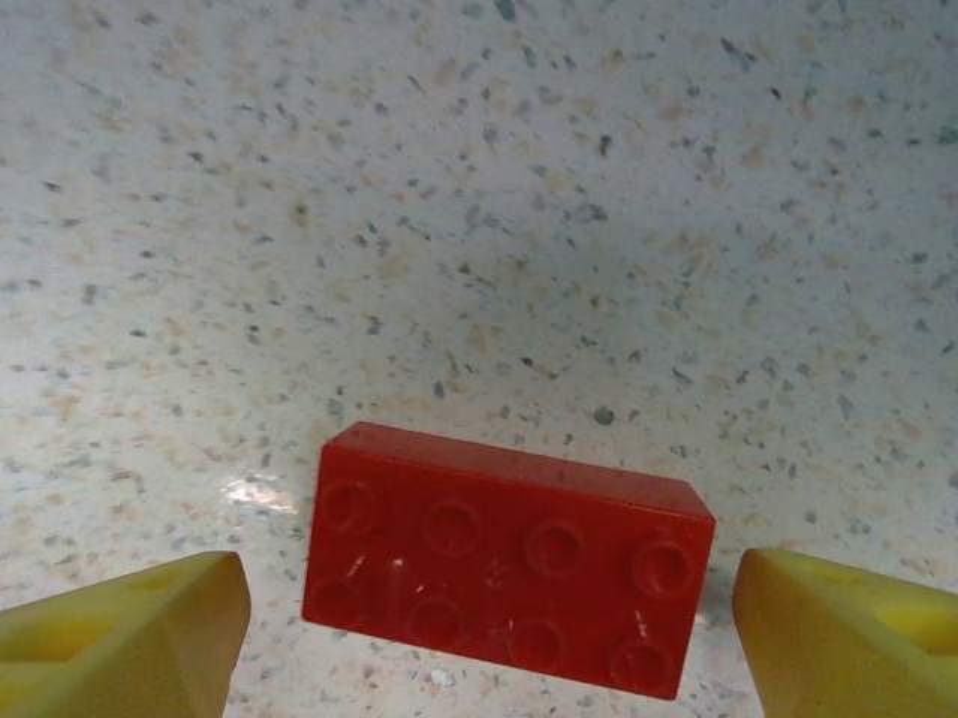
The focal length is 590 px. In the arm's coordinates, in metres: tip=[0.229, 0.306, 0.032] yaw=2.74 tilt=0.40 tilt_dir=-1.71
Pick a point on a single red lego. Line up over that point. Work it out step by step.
Single red lego: pixel (509, 561)
Going straight down, the gripper lands at: (489, 582)
Offset right in the image ≈ 0.003 m
Offset up in the image ≈ 0.004 m
Image right, in the arm's axes = (cos(yaw), sin(yaw)) = (cos(2.74), sin(2.74)) = (-0.920, 0.391)
Image up, in the arm's axes = (-sin(yaw), cos(yaw)) = (-0.391, -0.920)
Move = offset right * image right + offset up * image up = 0.003 * (-0.920, 0.391) + 0.004 * (-0.391, -0.920) = (-0.004, -0.003) m
New position = tip + move = (0.229, 0.306) + (-0.004, -0.003) = (0.225, 0.303) m
Length of the move = sqrt((-0.004)^2 + (-0.003)^2) = 0.005 m
Lined up before moving (within 0.02 m)? 0.005 < 0.02, so yes
